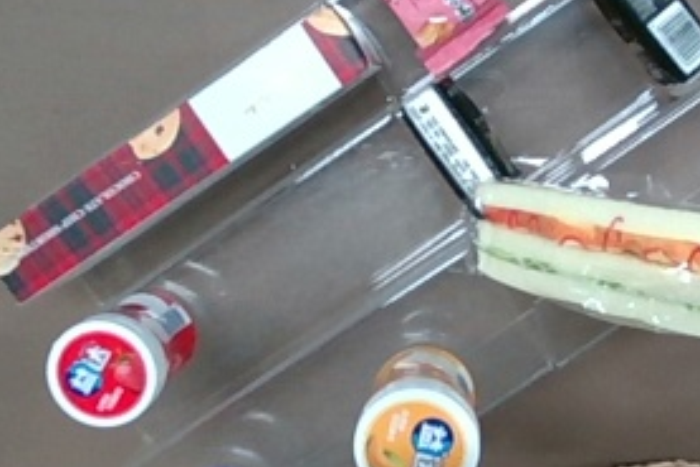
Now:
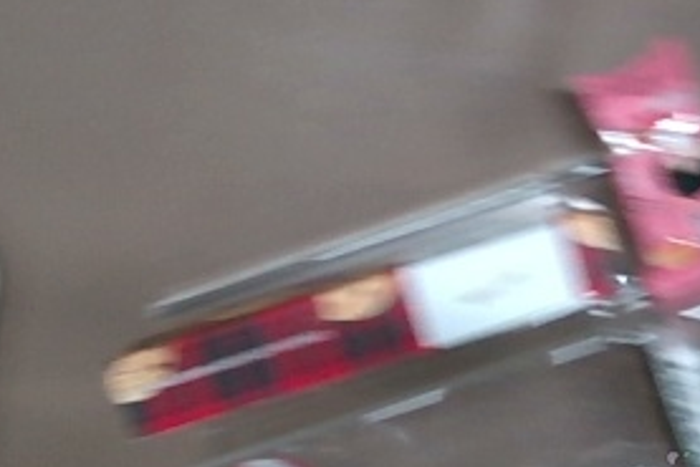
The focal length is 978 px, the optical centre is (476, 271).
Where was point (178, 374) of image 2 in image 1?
[35, 240]
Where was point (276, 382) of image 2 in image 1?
[116, 224]
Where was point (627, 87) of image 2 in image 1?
out of view
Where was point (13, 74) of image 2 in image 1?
out of view
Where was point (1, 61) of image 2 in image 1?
out of view
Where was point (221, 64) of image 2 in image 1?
out of view
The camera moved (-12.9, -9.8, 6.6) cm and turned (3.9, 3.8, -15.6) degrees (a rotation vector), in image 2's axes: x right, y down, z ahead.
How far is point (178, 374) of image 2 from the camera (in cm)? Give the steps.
In image 1: (35, 240)
Lens distortion: small
Corrected for the turn = (35, 240) rotated by (-3.9, -3.8, 15.6) degrees = (-26, 176)
Shift in x = -26 - 178 = -204 px
Pixels from centre = -26 - 476 = -502 px
Depth = (focal length × move right - pixels from centre × move ahead) / shift = (978 × (-12.9) - (-502) × 6.6) / (-204) = (-12616.2 - (-3313.2)) / (-204) = -9303 / (-204) = 45.6 cm
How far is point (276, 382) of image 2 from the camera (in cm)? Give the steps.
In image 1: (116, 224)
Lens distortion: small
Corrected for the turn = (116, 224) rotated by (-3.9, -3.8, 15.6) degrees = (61, 183)
Shift in x = 61 - 276 = -215 px
Pixels from centre = 61 - 476 = -415 px
Depth = (focal length × move right - pixels from centre × move ahead) / shift = (978 × (-12.9) - (-415) × 6.6) / (-215) = (-12616.2 - (-2739)) / (-215) = -9877.2 / (-215) = 45.9 cm
